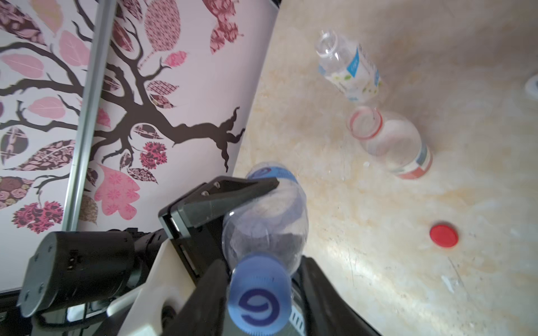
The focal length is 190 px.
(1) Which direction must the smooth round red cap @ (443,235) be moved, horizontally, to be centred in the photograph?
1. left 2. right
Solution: 1. left
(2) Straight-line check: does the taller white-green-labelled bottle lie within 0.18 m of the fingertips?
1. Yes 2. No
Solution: 2. No
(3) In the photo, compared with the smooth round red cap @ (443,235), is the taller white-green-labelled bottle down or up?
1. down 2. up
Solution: 2. up
